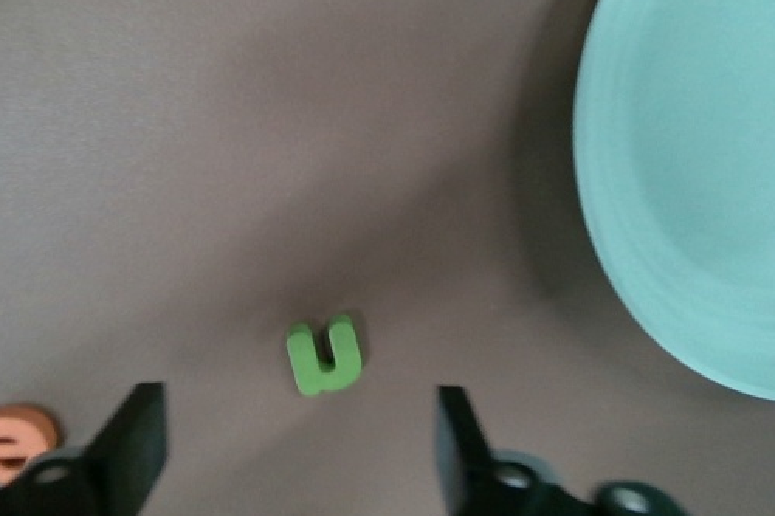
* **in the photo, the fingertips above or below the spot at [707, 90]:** below
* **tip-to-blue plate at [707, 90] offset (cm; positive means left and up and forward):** -13, 9, 4
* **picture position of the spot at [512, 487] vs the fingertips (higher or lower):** lower
